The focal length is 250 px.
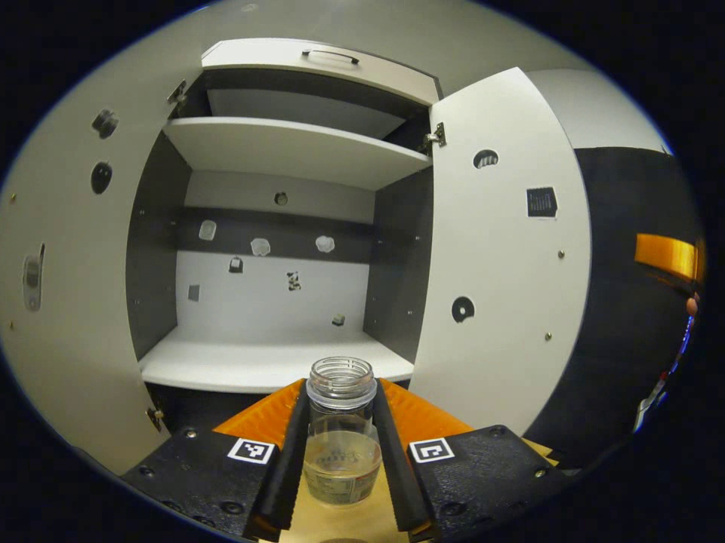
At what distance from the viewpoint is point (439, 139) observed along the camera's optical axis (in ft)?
1.192

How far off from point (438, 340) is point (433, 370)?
54 mm

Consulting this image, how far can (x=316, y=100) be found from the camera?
1.262 feet

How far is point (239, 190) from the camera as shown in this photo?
46.5cm

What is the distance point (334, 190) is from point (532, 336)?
1.706 feet

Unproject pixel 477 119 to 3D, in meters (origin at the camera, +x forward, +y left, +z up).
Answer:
(0.280, -0.191, 0.275)

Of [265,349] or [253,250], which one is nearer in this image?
[265,349]

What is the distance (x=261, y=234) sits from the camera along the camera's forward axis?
49.8 cm

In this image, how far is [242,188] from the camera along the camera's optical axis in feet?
1.534

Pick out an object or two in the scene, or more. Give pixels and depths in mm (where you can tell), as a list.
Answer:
- cabinet [283, 249]: 520 mm
- pale wooden desk [343, 516]
- bottle [343, 429]: 107 mm

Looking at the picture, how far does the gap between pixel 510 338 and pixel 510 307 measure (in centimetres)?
4.0

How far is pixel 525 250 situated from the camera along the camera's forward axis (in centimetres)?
22.7

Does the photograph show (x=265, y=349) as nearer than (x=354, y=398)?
No

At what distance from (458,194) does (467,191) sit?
17 mm

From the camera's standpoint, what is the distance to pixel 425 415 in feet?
0.317

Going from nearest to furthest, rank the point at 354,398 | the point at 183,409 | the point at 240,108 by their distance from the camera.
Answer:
the point at 354,398
the point at 183,409
the point at 240,108

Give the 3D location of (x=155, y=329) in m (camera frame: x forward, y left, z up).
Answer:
(0.306, 0.373, -0.119)

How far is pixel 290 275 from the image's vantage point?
530mm
